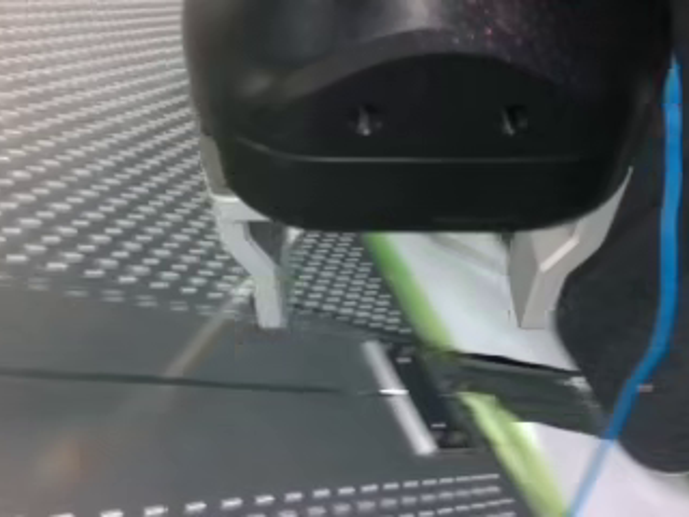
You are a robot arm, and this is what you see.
Camera-wise, the spot at pixel (80, 87) or the spot at pixel (612, 250), which is closer?
Answer: the spot at pixel (80, 87)
What's the camera's distance to the spot at pixel (123, 210)?
Answer: ~41.4 centimetres
Going by depth from the camera, is the spot at pixel (397, 401) the nearer one relative to the spot at pixel (339, 438)?
Answer: no
camera to the spot at pixel (412, 242) distance pls
Answer: ~73.4 centimetres
the depth at the spot at pixel (405, 453)?
Answer: ~42.2 centimetres
